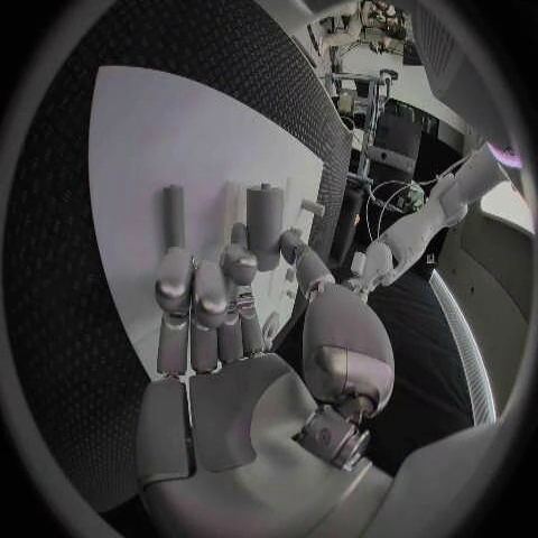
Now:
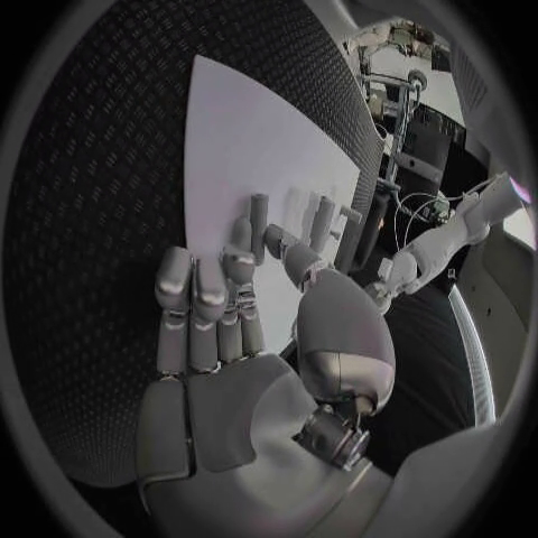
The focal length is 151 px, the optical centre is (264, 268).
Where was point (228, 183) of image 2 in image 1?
[144, 188]
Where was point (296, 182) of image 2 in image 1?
[236, 176]
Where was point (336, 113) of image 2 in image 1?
[288, 100]
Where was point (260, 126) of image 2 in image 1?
[180, 120]
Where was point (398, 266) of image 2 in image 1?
[372, 258]
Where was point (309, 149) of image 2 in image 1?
[251, 139]
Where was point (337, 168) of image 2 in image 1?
[294, 160]
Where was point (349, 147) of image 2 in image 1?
[308, 138]
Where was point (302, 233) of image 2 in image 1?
hidden
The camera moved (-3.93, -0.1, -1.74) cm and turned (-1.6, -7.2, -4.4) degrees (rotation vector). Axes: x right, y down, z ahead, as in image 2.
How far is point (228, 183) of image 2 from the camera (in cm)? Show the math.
In image 1: (144, 188)
Lens distortion: too large to triangulate
Depth ~ 10.1 cm
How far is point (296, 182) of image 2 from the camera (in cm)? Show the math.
In image 1: (236, 176)
Lens distortion: too large to triangulate
Depth ~ 15.2 cm
